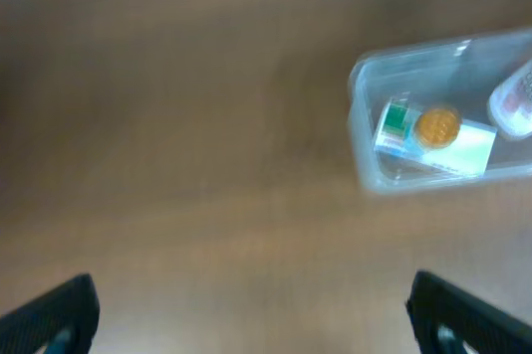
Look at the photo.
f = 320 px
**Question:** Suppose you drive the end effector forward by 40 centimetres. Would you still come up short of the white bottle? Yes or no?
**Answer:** no

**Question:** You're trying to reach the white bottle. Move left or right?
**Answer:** right

